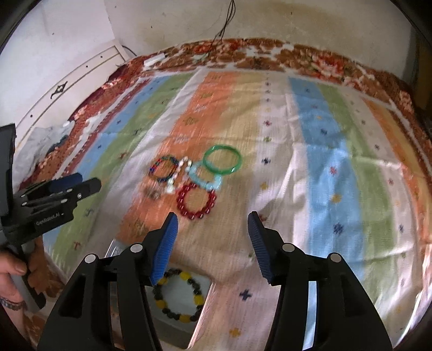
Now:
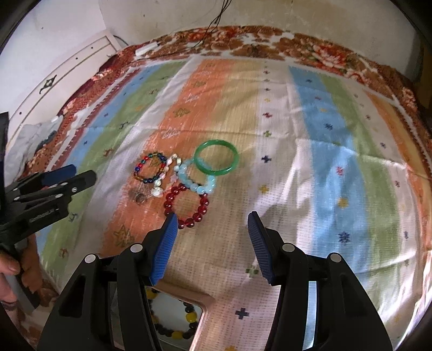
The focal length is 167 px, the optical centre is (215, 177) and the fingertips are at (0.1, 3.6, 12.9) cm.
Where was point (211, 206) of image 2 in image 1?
[218, 200]
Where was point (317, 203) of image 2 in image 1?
[312, 198]
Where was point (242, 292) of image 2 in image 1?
[245, 274]
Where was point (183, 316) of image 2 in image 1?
[191, 299]
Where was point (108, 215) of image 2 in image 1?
[124, 210]
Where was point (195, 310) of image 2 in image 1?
[203, 292]
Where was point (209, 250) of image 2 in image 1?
[216, 237]
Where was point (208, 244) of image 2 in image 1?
[216, 232]
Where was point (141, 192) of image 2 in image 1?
[155, 189]
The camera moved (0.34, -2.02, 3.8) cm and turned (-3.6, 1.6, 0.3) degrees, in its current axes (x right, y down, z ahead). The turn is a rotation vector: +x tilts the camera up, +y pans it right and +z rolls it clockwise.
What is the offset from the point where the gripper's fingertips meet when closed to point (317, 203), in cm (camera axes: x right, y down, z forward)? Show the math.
Same point in image 1: (312, 198)
Lens distortion: too large to triangulate
Depth by eye ~ 21.5 cm
Right of the camera ~ 15.4 cm
Down from the camera ~ 4.0 cm
Offset = (right, down, depth) - fingertips = (15.4, 4.0, 21.5) - (0.1, 3.6, 12.9) = (15.3, 0.4, 8.6) cm
Between the fingers? no
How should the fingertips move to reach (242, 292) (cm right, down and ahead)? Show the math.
Same point in image 1: (245, 274)
Lens distortion: too large to triangulate
Depth by eye ~ 16.4 cm
Right of the camera ~ 3.2 cm
Down from the camera ~ 13.9 cm
Offset = (right, down, depth) - fingertips = (3.2, 13.9, 16.4) - (0.1, 3.6, 12.9) = (3.1, 10.3, 3.5) cm
Between the fingers? no
